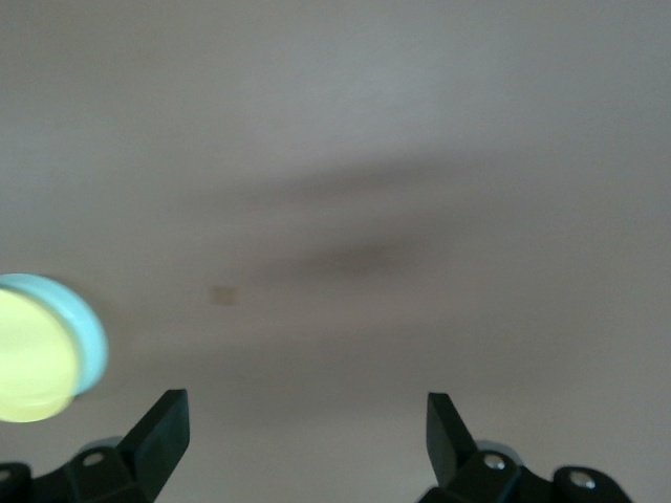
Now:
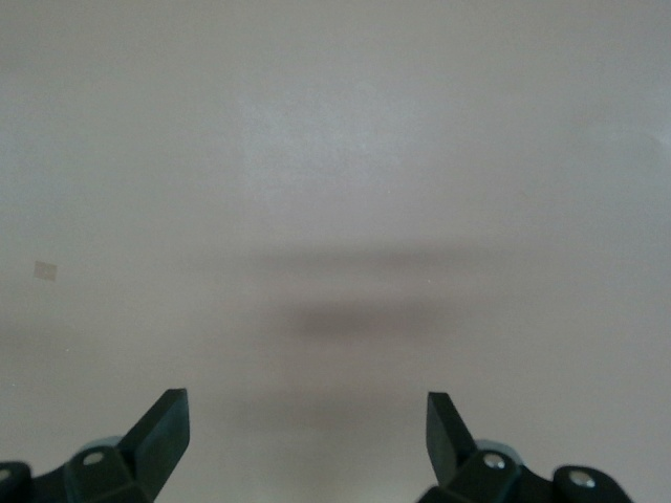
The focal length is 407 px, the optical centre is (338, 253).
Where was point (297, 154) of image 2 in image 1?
[515, 114]
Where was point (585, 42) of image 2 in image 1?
out of view
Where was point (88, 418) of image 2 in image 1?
[288, 441]
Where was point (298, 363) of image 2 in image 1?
[521, 359]
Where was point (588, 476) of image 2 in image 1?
on the gripper
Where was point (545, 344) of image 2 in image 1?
out of view
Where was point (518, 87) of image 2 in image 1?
out of view
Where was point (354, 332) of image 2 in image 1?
[588, 318]
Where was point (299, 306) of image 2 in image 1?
[521, 296]
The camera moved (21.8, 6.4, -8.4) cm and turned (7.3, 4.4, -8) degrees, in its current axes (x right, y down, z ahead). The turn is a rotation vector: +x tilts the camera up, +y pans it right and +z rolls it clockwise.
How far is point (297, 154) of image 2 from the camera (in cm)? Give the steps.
Match in image 1: (515, 114)
Lens distortion: small
With the camera's turn undone = (515, 114) rotated by (-7.3, -4.4, 8) degrees = (487, 195)
Shift in x = 487 - 297 = 190 px
Pixels from centre = 487 - 338 = 149 px
Depth = (focal length × move right - pixels from centre × move ahead) / shift = (407 × 21.8 - 149 × (-8.4)) / 190 = (8872.6 - (-1251.6)) / 190 = 10124.2 / 190 = 53.3 cm
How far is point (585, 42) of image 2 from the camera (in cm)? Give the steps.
Match in image 1: out of view, so can't triangulate
Estimated depth ≈ 50.7 cm
